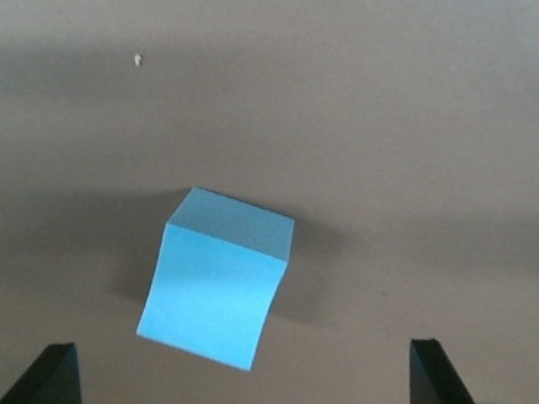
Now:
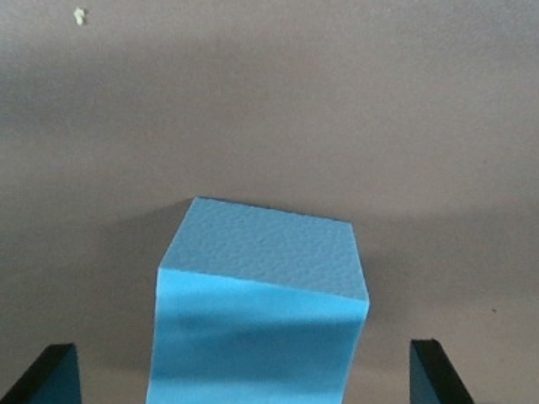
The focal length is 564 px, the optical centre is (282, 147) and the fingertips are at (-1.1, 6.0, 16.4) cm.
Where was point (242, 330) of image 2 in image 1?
[208, 268]
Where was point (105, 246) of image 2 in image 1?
[124, 212]
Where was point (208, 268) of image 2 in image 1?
[195, 228]
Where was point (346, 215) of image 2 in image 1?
[294, 214]
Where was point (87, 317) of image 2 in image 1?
[101, 262]
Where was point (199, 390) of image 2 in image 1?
[178, 302]
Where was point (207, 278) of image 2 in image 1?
[194, 233]
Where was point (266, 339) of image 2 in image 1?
[223, 277]
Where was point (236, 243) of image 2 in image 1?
[215, 218]
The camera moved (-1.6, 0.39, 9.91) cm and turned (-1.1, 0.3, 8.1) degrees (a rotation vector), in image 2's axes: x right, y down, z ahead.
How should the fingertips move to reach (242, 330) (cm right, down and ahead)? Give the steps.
In image 1: (208, 268)
Lens distortion: small
Corrected for the turn = (208, 268) rotated by (1.1, -0.3, -8.1) degrees = (222, 266)
Shift in y = 266 − 330 = -64 px
Pixels from centre = 266 − 147 = 119 px
Depth = (focal length × move down − pixels from centre × move ahead) ÷ shift = (564 × 0.39 − 119 × 9.91) ÷ (-64) = (219.96 − 1179.29) ÷ (-64) = -959.33 ÷ (-64) = 15.0 cm
Right of the camera = (x − centre x) × depth ÷ focal length = (242 − 282) × 15.0 ÷ 564 = -1.1 cm
Down from the camera = (y − centre y) × depth ÷ focal length = (330 − 147) × 15.0 ÷ 564 = 4.9 cm
From the fingertips = (right, down, depth) − fingertips = (-1.1, 4.9, 15.0) − (-1.1, 6.0, 16.4) = (0.0, -1.1, -1.4) cm
If I closed now, would that point be between the fingertips? maybe
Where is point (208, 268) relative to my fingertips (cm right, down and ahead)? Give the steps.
In image 1: (195, 228)
Lens distortion: small
Corrected for the turn = (195, 228) rotated by (1.1, -0.3, -8.1) degrees = (204, 229)
Shift in y = 229 − 268 = -39 px
Pixels from centre = 229 − 147 = 82 px
Depth = (focal length × move down − pixels from centre × move ahead) ÷ shift = (564 × 0.39 − 82 × 9.91) ÷ (-39) = (219.96 − 812.62) ÷ (-39) = -592.66 ÷ (-39) = 15.2 cm
Right of the camera = (x − centre x) × depth ÷ focal length = (208 − 282) × 15.2 ÷ 564 = -2.0 cm
Down from the camera = (y − centre y) × depth ÷ focal length = (268 − 147) × 15.2 ÷ 564 = 3.3 cm
From the fingertips = (right, down, depth) − fingertips = (-2.0, 3.3, 15.2) − (-1.1, 6.0, 16.4) = (-0.9, -2.7, -1.2) cm
If I closed now, would that point be between the fingertips? no
